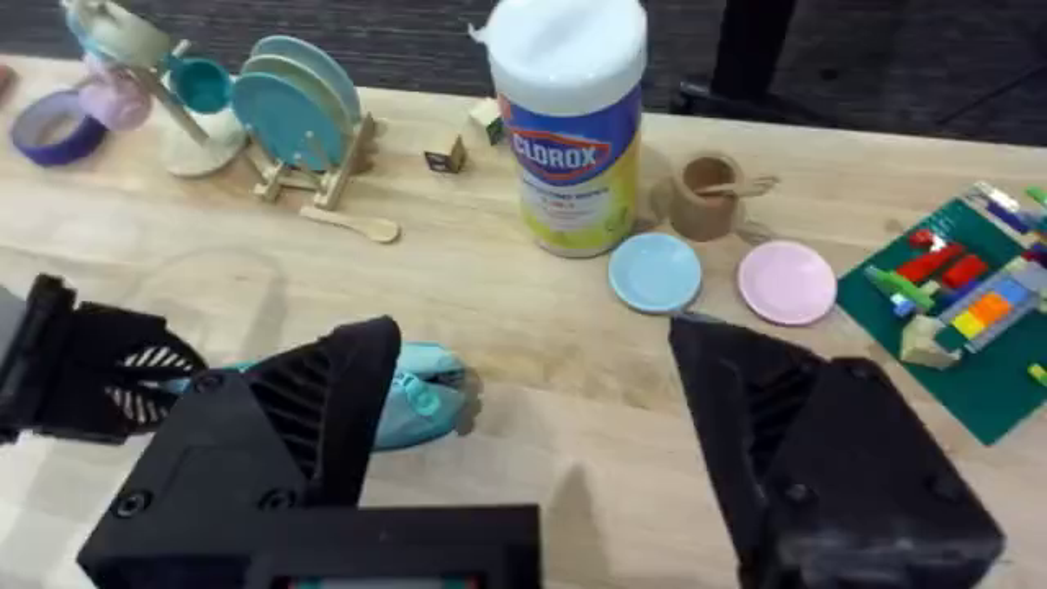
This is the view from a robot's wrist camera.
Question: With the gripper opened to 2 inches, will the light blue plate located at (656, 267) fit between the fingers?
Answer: no

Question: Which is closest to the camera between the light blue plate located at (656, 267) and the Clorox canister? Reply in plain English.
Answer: In the comparison between the light blue plate located at (656, 267) and the Clorox canister, the closer to the camera is the Clorox canister.

